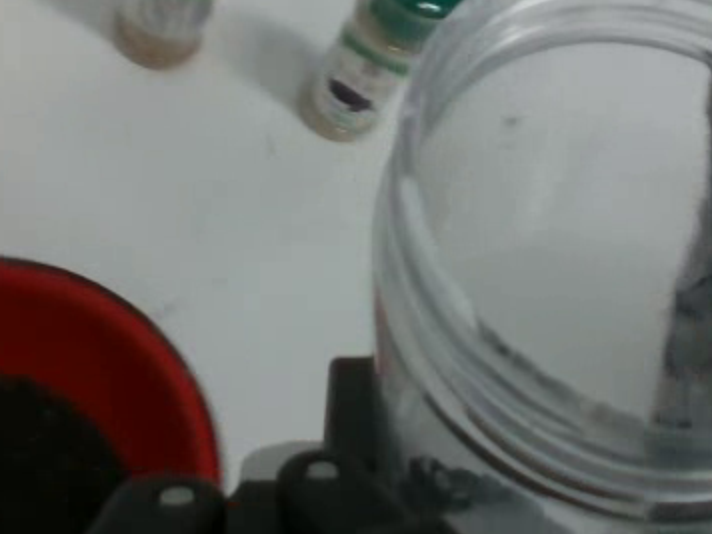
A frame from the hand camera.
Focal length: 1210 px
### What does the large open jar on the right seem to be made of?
It seems to be made of clear plastic or glass.

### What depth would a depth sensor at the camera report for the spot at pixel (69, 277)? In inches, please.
16.2 inches

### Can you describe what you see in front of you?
I see a white surface with a large, clear, open jar on the right and a round red container holding something dark at the lower left. Two small bottles stand near the top, one with a green cap. Black parts that look like my gripper show at the bottom edge.

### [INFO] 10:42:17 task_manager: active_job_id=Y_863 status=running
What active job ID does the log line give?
The job ID is Y_863.

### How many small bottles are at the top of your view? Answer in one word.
Two

